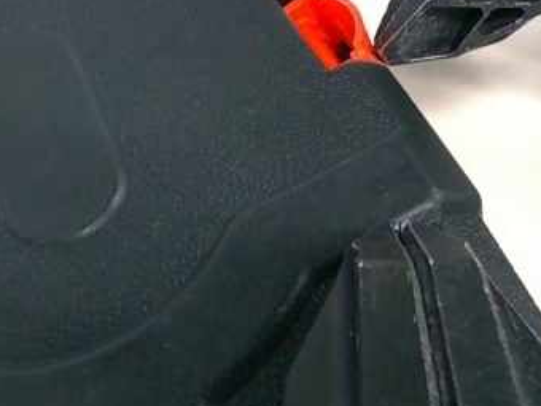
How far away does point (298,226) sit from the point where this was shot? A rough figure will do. The distance between the lens and point (298,226) is 11 cm.
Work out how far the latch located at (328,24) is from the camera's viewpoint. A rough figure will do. The camera is separated from the latch located at (328,24) by 15 cm.
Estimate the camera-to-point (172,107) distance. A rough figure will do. The distance from the camera to point (172,107) is 13 cm.
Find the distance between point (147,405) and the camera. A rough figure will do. Point (147,405) sits 10 cm from the camera.
